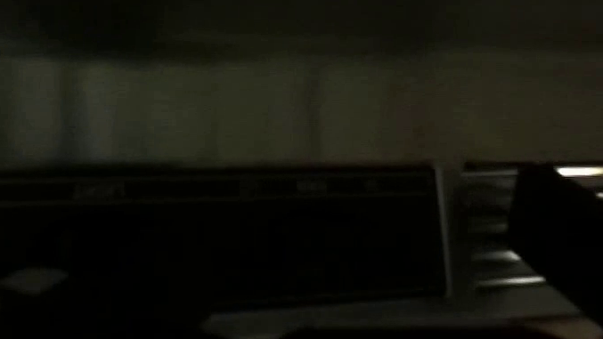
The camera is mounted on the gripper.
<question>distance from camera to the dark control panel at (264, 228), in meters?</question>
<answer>0.140 meters</answer>
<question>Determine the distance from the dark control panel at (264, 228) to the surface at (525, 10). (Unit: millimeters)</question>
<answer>76 millimeters</answer>
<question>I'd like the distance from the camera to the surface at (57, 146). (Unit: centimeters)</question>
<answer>12.5 centimeters</answer>
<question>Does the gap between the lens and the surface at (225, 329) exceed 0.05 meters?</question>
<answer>yep</answer>
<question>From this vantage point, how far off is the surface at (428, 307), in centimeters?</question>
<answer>15.3 centimeters</answer>
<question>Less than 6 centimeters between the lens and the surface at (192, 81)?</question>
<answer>nope</answer>
